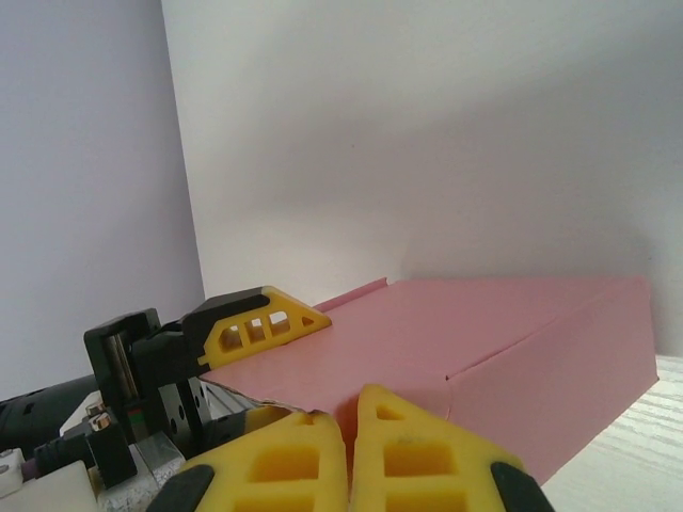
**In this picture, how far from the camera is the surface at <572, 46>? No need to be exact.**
About 17 centimeters.

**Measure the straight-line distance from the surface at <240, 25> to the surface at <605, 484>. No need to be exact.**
About 47 centimeters.

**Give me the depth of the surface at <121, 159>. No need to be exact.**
About 64 centimeters.

